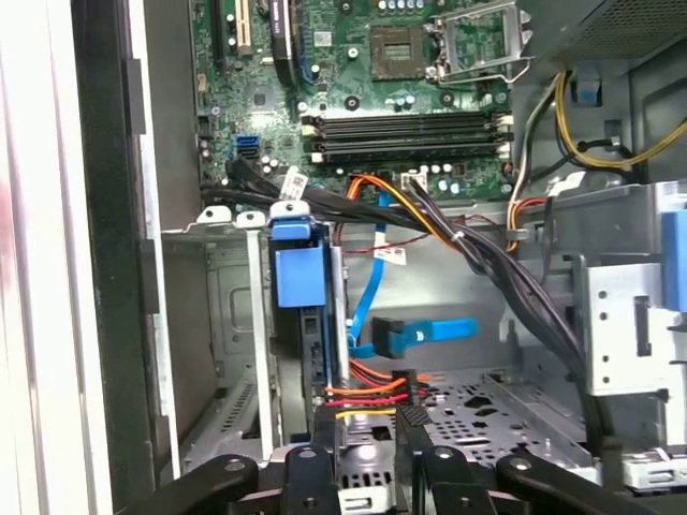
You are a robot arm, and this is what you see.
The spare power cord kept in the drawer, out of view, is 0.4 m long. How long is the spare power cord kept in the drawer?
The spare power cord is 0.4 m long.
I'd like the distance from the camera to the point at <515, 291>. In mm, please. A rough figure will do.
Roughly 243 millimetres.
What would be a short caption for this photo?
Gripper inside an open desktop computer
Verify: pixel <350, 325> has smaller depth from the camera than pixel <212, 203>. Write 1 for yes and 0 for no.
1
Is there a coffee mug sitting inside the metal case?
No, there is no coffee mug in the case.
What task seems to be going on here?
A gripper seems to be working on the cables or parts inside an open computer.
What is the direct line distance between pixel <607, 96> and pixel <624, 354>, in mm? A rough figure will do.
Around 251 millimetres, point to point.
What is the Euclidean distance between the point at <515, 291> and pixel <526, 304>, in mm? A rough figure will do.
That's roughly 10 millimetres.
